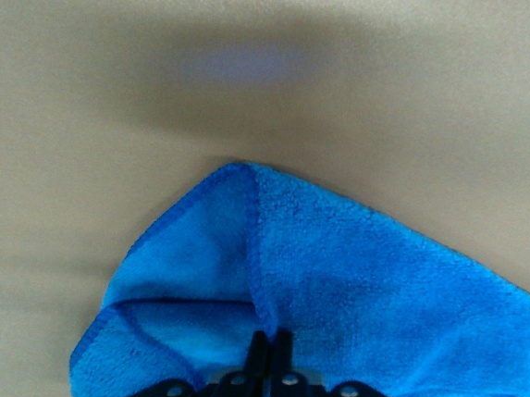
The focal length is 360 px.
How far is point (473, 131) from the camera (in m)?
0.13
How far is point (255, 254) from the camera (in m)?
0.14
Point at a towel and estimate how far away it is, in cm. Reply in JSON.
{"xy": [370, 288], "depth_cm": 15.2}
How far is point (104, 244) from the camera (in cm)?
15.1
